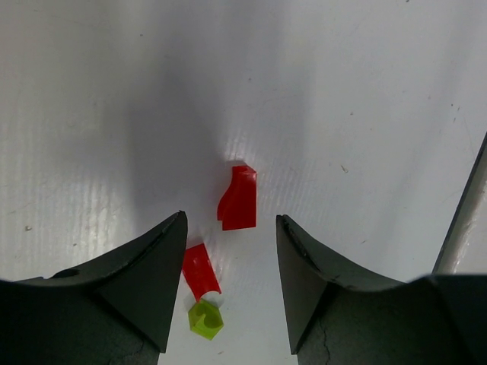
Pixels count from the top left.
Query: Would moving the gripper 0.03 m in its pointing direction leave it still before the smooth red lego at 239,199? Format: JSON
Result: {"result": false}
